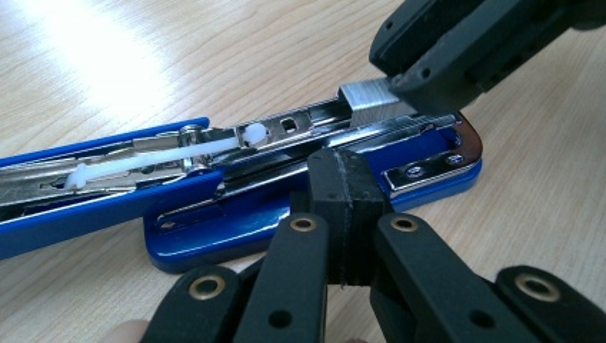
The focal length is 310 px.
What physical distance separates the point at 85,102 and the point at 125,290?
101 mm

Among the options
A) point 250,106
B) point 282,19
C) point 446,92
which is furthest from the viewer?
point 282,19

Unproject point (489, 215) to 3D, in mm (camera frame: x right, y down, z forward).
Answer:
(74, 17, 123)

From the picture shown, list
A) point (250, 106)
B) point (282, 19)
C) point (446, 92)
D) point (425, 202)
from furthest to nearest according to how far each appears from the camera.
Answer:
point (282, 19) → point (250, 106) → point (425, 202) → point (446, 92)

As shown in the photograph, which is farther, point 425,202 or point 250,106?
point 250,106

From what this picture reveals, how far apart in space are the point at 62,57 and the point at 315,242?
195 millimetres

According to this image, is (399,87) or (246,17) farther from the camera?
(246,17)

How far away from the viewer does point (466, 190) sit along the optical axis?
12.7cm

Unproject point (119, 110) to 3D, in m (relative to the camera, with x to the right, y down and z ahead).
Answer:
(-0.089, -0.029, 0.149)

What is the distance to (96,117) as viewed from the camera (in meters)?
0.146

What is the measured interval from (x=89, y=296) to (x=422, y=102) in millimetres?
124

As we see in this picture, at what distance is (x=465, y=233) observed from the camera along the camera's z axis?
118 millimetres

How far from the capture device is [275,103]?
0.154m

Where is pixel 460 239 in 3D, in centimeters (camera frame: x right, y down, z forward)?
(6.0, 2.6, 11.7)

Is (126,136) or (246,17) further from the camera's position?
(246,17)

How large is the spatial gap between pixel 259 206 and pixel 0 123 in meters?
0.133

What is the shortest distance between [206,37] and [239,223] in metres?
0.130

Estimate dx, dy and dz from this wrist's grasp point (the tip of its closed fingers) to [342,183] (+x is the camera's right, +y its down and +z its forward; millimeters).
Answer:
(-1, 1, -43)

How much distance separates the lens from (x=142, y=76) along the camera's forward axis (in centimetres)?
16.3

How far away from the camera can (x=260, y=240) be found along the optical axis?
10.6cm

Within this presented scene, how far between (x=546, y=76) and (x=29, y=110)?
0.269 metres

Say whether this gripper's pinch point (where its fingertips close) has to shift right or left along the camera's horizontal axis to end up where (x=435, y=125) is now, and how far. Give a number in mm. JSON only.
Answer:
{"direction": "right", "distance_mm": 42}

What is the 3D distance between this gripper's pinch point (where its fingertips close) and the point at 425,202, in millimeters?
41

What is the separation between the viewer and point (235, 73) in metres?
0.166

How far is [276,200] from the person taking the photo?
0.111 meters

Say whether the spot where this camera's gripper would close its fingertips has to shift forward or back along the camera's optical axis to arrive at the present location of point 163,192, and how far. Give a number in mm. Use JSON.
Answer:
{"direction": "back", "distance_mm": 23}

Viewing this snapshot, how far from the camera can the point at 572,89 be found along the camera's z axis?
167 mm
